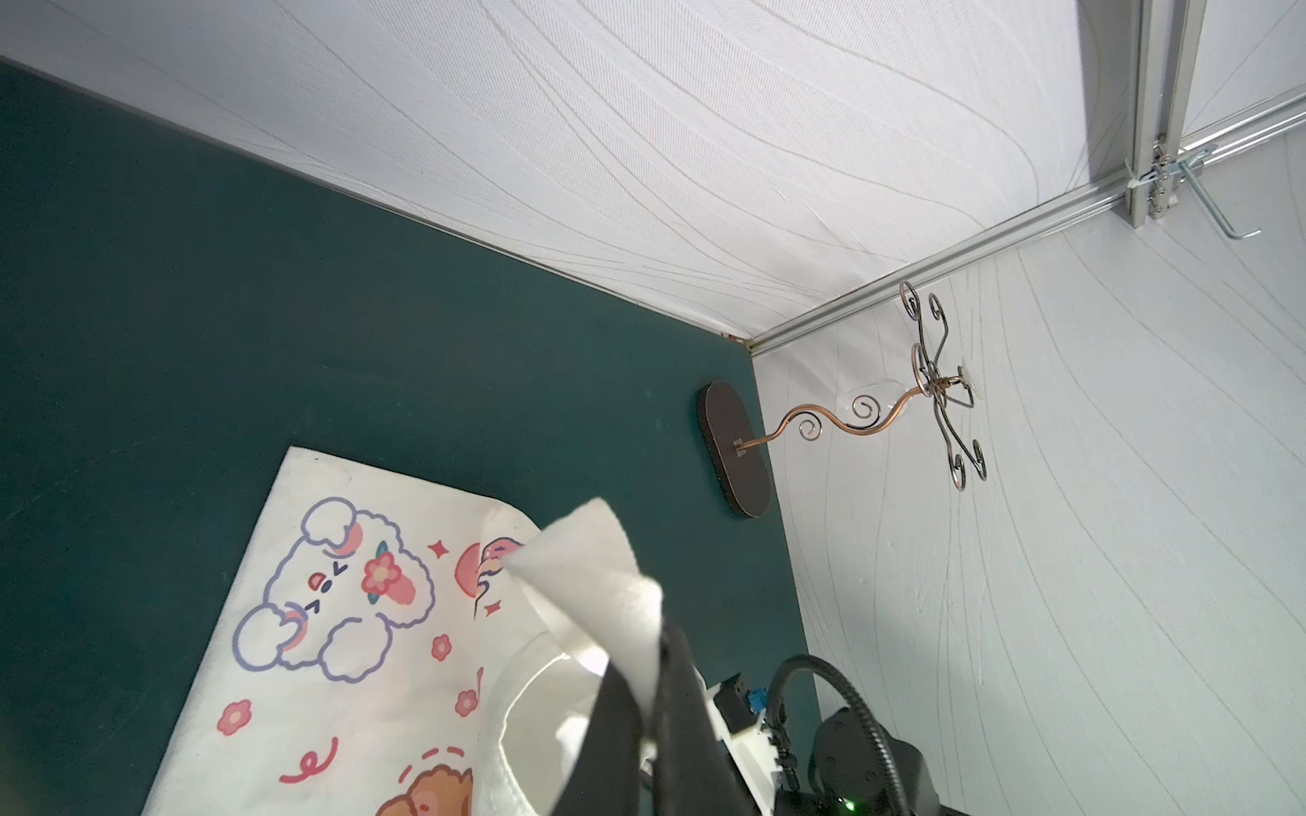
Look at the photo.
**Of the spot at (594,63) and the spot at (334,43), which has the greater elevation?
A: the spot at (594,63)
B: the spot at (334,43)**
A

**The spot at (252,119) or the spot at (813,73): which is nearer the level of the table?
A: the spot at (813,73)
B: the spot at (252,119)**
B

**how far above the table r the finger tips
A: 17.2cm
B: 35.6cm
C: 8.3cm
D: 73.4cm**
B

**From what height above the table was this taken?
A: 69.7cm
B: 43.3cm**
B

